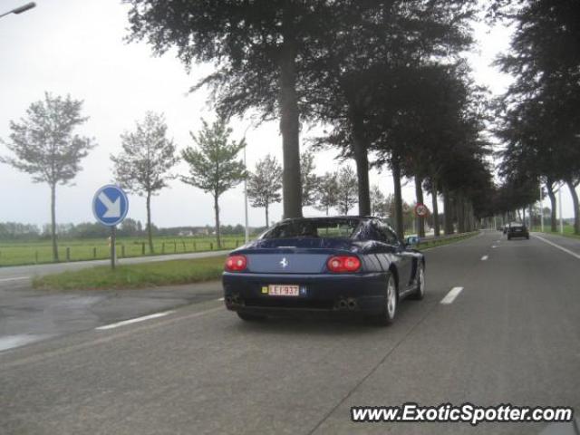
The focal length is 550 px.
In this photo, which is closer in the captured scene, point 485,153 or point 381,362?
point 381,362

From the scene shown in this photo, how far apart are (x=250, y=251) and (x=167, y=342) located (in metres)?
1.32

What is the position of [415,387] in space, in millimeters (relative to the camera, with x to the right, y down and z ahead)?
(920, 1246, 4000)

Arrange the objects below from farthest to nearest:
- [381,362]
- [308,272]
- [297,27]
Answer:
[297,27]
[308,272]
[381,362]

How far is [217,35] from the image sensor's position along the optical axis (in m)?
16.1

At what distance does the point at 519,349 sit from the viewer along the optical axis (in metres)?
5.20

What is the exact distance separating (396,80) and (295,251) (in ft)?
52.6

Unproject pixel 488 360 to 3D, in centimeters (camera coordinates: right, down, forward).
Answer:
(175, 125, 479)

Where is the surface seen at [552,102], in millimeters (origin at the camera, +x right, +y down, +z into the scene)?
(11031, -4820, 22938)

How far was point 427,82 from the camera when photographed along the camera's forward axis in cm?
2083

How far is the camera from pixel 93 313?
7879mm

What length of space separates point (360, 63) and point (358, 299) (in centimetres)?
1596

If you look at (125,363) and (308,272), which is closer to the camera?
(125,363)

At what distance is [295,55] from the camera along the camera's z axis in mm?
16828

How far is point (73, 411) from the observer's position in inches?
139

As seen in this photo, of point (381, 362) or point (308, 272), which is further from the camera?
point (308, 272)

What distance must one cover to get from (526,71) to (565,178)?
14.3m

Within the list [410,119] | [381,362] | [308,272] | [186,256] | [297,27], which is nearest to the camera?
[381,362]

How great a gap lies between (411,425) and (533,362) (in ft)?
6.29

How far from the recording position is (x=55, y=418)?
11.2ft

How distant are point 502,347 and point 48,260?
27.2m

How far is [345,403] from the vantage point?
3645mm

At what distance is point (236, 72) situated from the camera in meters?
17.9
